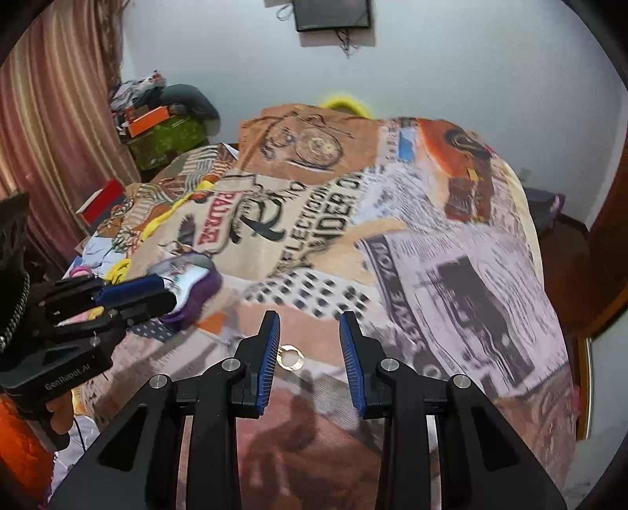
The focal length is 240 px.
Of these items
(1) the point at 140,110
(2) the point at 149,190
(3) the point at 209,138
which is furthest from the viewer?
(3) the point at 209,138

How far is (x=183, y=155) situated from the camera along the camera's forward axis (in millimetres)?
1062

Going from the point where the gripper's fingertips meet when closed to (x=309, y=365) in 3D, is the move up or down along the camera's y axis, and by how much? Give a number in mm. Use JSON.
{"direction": "down", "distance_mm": 47}

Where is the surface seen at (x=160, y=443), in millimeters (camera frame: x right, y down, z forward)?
(-39, 49, 42)

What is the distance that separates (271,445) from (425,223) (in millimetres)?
315

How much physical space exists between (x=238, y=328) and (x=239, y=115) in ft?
5.45

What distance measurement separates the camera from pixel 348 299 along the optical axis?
21.9cm

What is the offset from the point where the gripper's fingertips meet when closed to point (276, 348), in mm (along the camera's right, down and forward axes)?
(-14, 2, -29)

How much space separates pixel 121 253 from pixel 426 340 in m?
0.84

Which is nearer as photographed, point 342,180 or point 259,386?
point 259,386

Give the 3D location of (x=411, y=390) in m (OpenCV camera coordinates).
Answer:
(0.033, 0.042, 0.063)

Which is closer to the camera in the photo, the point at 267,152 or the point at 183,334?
the point at 183,334

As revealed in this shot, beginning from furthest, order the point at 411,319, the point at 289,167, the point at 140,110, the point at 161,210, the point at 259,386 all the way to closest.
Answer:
the point at 140,110
the point at 161,210
the point at 289,167
the point at 411,319
the point at 259,386

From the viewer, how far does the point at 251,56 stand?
1067 millimetres

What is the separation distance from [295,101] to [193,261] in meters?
1.37

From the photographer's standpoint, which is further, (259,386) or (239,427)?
(239,427)

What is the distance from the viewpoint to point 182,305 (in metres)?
0.24

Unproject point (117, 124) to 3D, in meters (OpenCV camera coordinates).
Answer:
(-1.352, -0.971, 1.137)

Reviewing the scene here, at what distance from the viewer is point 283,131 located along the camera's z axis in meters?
0.57

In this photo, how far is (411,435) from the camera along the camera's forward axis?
4.7 centimetres

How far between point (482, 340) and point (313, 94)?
4.827ft

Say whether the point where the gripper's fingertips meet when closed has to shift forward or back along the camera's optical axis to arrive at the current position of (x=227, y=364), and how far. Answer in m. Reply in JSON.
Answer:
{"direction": "back", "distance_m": 0.052}

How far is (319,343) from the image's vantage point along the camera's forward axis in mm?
192

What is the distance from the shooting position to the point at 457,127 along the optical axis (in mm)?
549

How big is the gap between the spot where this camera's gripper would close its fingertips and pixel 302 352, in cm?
7.1

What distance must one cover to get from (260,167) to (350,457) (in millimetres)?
587

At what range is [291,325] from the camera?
20.6cm
